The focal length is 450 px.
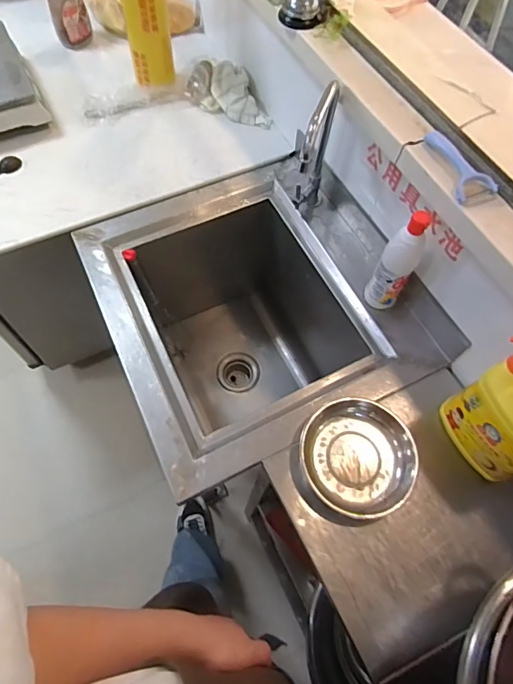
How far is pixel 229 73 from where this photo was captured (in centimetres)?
105.9

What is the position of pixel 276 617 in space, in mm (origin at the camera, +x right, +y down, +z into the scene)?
(54, 765, 1282)

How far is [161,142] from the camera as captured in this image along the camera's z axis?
1.021m

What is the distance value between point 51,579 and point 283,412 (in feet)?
3.596

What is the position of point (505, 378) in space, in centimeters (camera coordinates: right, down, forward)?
(32.9, 4.8, 61.4)

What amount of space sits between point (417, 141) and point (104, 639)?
748 millimetres

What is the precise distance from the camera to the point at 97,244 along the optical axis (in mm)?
904

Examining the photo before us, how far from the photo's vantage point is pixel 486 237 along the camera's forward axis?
25.26 inches

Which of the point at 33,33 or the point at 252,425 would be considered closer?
the point at 252,425

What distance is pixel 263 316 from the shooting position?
1.248 metres

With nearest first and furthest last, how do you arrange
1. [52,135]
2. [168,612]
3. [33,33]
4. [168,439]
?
[168,612] < [168,439] < [52,135] < [33,33]

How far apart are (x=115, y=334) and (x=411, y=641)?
26.35 inches

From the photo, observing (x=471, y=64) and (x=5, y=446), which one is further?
(x=5, y=446)

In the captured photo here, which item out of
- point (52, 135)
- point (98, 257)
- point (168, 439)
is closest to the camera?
point (168, 439)

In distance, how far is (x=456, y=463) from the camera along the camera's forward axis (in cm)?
76.4

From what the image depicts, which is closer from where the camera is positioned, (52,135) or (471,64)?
(52,135)

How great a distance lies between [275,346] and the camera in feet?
4.103

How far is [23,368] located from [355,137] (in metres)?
1.357

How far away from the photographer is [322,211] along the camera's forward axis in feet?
3.299

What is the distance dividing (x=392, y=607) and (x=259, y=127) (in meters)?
0.991

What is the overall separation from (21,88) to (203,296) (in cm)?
66.3

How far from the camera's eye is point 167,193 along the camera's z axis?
0.978m

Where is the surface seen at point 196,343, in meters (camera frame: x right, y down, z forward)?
(-0.173, 0.004, 1.274)
